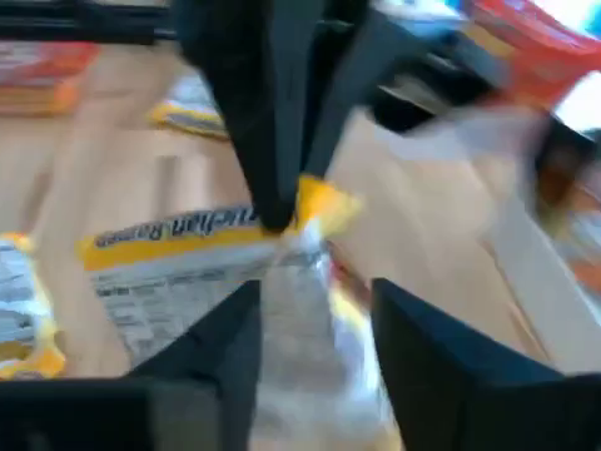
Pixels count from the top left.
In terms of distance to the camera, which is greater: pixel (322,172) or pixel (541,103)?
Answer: My answer is pixel (541,103).
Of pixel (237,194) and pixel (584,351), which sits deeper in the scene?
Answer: Probably pixel (237,194).
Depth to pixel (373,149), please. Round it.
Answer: Around 42 cm.
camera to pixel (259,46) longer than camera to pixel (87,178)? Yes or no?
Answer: No.
